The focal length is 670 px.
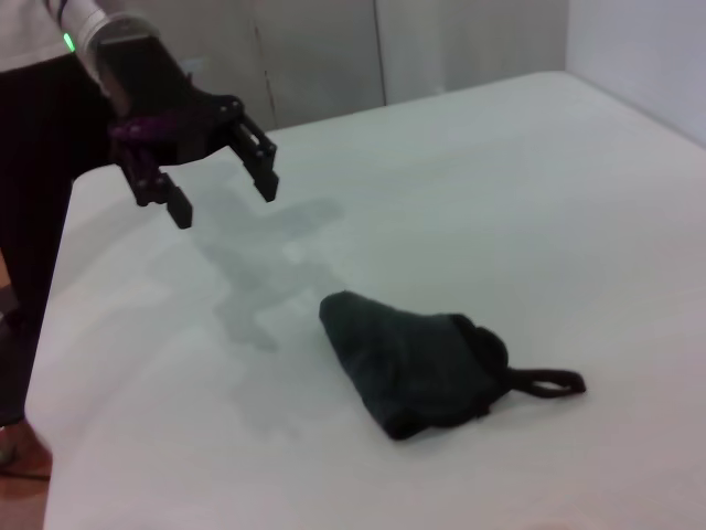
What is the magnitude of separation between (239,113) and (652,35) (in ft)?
1.449

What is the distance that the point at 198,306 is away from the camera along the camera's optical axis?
501mm

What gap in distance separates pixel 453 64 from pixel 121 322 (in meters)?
1.080

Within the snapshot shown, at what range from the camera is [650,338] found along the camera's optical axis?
1.392 ft

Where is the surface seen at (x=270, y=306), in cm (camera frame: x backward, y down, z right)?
(-49.2, 2.9, -6.6)

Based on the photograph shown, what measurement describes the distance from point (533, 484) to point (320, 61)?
154.1cm

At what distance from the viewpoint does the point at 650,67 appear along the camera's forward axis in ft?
2.152

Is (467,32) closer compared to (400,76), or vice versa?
(467,32)

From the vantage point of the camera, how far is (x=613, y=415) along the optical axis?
1.237 feet

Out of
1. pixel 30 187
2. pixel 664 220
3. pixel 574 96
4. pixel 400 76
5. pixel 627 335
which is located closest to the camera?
pixel 627 335

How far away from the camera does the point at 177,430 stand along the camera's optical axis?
0.402 meters

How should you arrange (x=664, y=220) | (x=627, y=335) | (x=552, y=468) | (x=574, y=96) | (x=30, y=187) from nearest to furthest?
(x=552, y=468) < (x=627, y=335) < (x=664, y=220) < (x=574, y=96) < (x=30, y=187)

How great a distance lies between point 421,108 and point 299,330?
0.386 meters

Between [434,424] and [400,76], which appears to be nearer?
[434,424]

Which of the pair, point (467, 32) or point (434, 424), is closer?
point (434, 424)

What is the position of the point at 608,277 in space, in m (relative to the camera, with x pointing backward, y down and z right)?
(-0.477, 0.008, 0.176)

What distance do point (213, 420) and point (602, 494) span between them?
0.728ft

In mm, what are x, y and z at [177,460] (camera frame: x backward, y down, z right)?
(-383, 111, -104)

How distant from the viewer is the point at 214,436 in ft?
1.297

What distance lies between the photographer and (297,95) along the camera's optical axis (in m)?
1.768

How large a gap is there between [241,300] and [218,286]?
29 millimetres

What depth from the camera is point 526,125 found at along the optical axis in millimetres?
694

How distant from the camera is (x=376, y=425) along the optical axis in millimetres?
389
